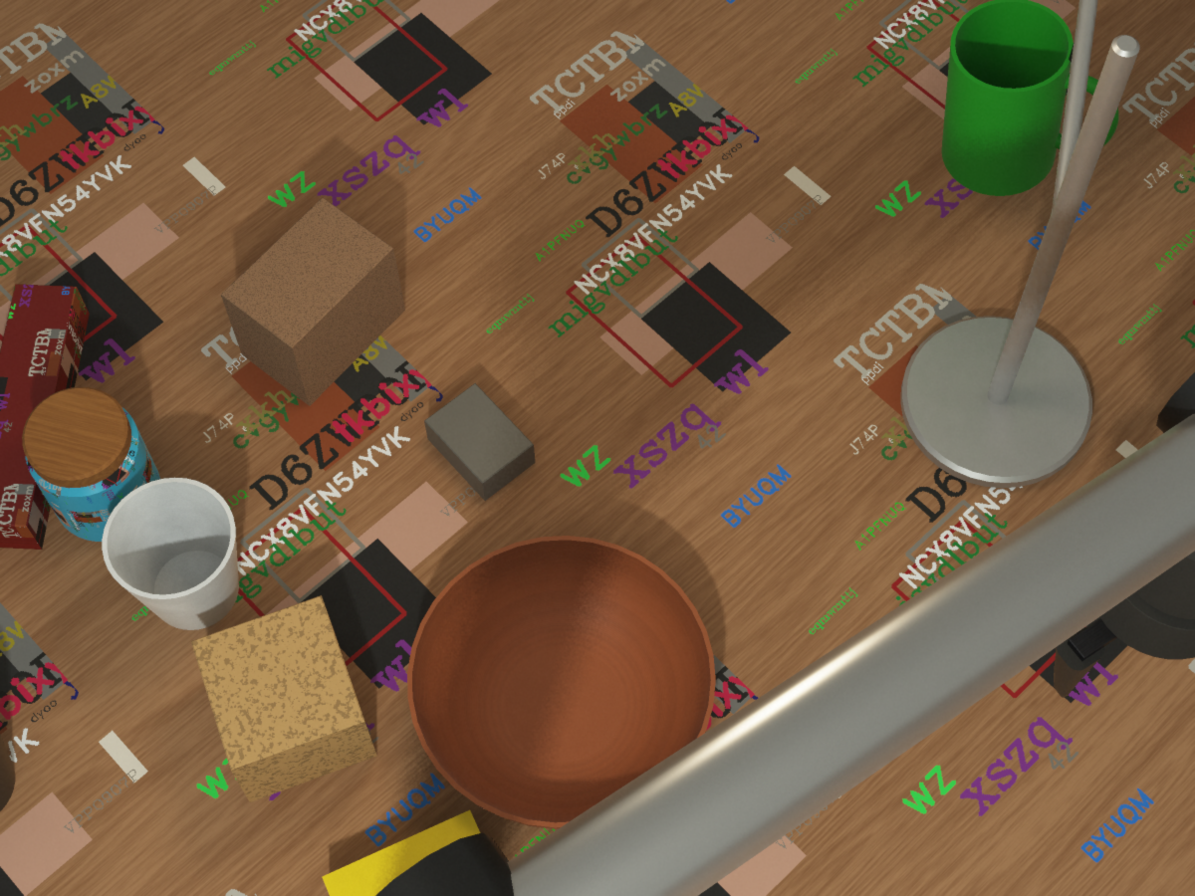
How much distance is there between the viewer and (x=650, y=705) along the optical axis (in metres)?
1.241

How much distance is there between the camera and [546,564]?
1.257 meters

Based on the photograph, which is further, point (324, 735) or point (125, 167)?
point (125, 167)

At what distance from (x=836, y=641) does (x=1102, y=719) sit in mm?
175

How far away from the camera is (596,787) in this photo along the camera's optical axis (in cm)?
121.4

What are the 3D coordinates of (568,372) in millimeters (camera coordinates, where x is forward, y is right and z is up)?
(1359, -20, 52)

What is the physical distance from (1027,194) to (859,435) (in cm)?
23.8

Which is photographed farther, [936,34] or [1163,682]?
[936,34]

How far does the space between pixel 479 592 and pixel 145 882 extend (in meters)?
0.272

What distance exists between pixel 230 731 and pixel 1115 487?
58.4cm

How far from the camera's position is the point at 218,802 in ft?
4.014

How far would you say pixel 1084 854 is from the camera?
1203mm

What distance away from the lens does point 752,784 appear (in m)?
0.725

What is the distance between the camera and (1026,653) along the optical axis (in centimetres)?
78.1

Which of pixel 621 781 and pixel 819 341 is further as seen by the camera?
pixel 819 341

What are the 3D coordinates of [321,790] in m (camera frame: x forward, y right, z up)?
(1.226, -0.174, -0.216)

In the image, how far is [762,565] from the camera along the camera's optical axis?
1.292 meters
